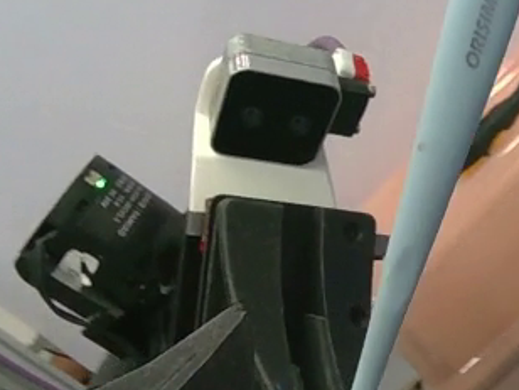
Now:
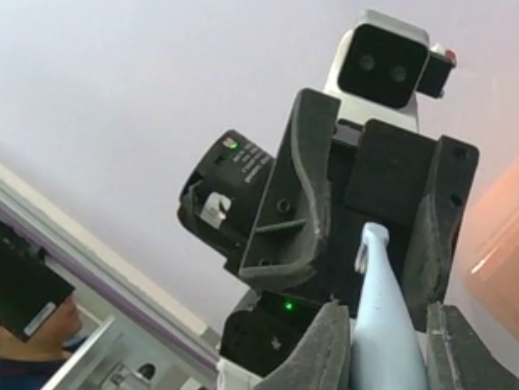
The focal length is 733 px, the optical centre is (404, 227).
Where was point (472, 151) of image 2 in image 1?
moved
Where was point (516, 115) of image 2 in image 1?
[420, 105]
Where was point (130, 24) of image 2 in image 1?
out of view
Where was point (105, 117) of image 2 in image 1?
out of view
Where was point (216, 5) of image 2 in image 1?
out of view
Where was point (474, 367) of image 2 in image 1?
on the gripper
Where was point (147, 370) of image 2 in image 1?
out of view
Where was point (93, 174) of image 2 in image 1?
out of view
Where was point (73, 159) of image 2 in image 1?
out of view
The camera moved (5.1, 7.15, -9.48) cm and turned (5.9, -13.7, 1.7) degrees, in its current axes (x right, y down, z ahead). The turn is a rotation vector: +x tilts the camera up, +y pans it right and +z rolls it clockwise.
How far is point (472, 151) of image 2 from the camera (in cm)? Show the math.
Match in image 1: it moved, so can't triangulate
Estimated depth ≈ 38.3 cm
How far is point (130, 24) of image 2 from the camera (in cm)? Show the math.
Match in image 1: out of view, so can't triangulate
Estimated depth ≈ 77.0 cm
